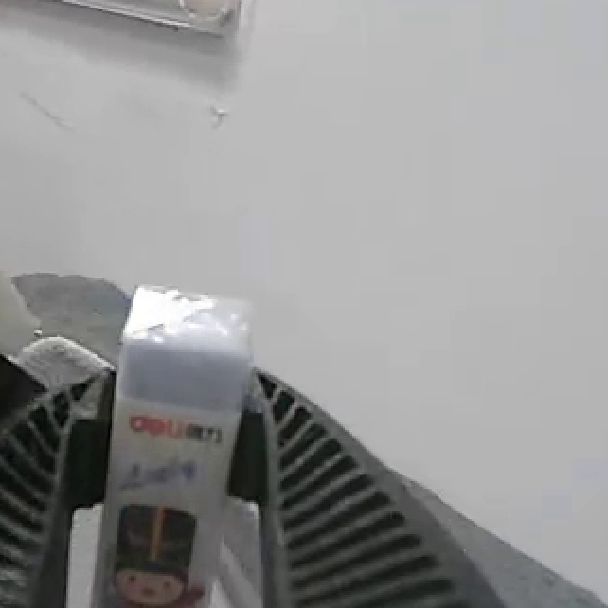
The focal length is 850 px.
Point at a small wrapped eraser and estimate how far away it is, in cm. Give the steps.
Pixel: (171, 500)
Edge pixels: (108, 477), (228, 491)
Apparent size = √((228 − 108)² + (491 − 477)²) = 121 px
Actual size ≈ 1.7 cm
Depth = focal length × actual size ÷ apparent size = 850 × 1.7 ÷ 121 = 11.9 cm
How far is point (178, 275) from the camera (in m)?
0.734
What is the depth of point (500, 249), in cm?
52.3
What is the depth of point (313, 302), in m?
0.626
